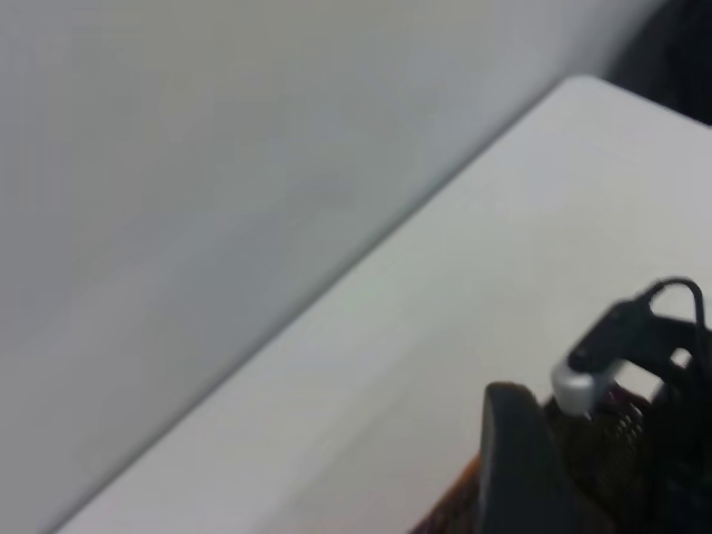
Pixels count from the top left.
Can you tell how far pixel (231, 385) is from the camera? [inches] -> ~26.4in.
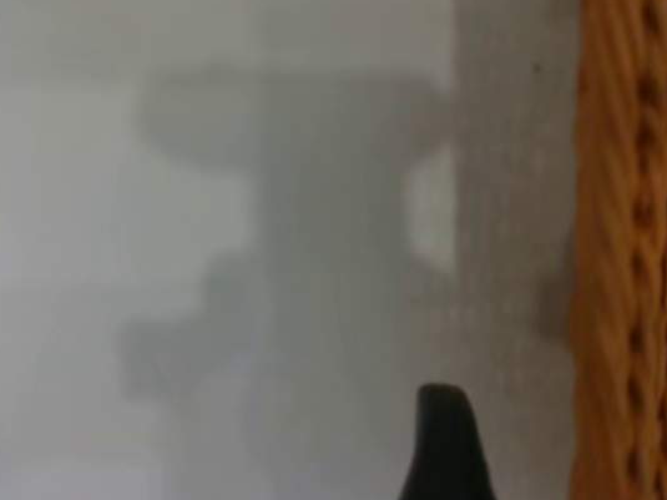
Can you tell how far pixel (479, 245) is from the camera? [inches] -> ~9.7in.
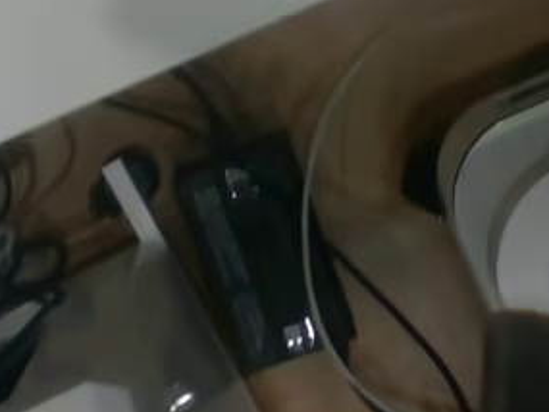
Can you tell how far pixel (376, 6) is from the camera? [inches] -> ~45.4in.
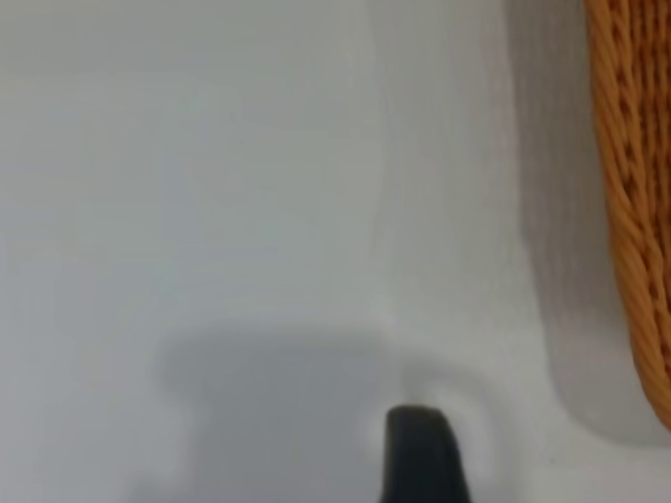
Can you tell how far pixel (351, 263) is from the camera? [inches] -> ~16.6in.
